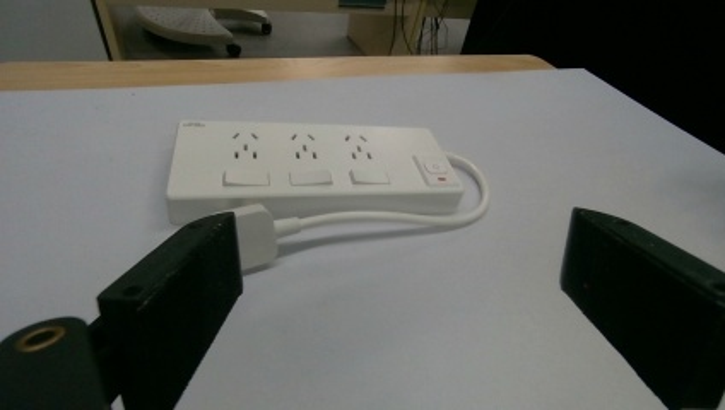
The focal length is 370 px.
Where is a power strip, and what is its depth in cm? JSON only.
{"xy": [308, 169], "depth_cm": 27.1}
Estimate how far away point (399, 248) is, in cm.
26.8
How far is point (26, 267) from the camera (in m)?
0.206
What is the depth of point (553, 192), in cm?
35.7
